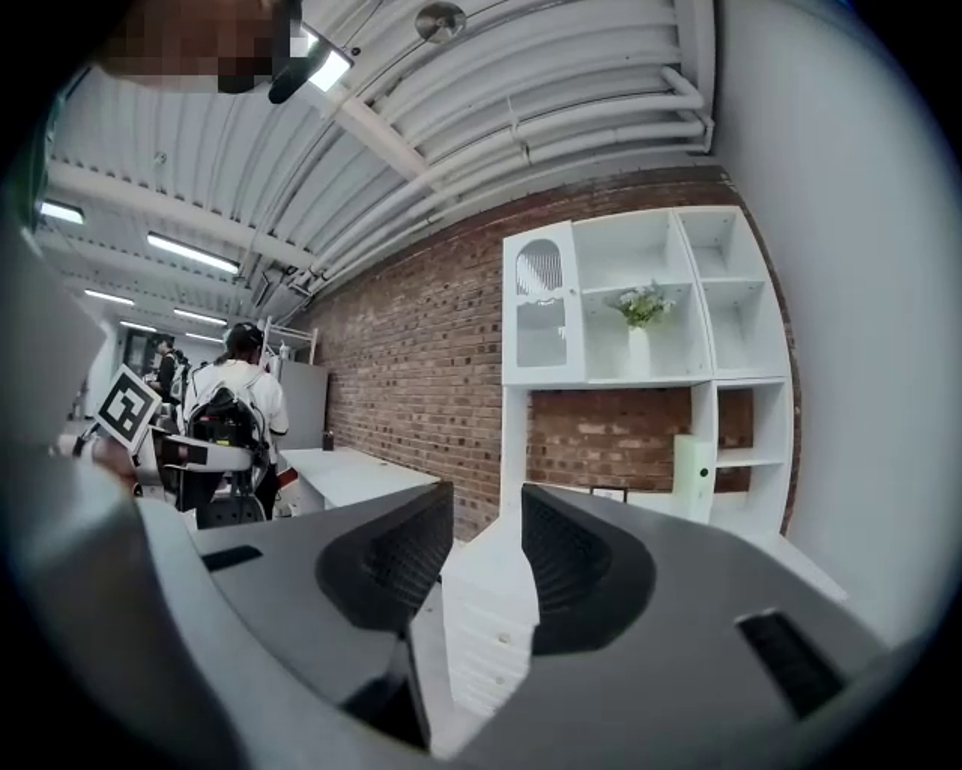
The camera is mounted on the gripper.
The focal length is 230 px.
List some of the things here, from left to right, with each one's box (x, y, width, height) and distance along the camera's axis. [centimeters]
- white table: [280, 447, 159, 63]; 118.3 cm
- small dark picture frame: [589, 486, 39, 16]; 78.0 cm
- green flower bouquet: [607, 281, 68, 48]; 62.9 cm
- white flower vase: [628, 328, 23, 46]; 68.9 cm

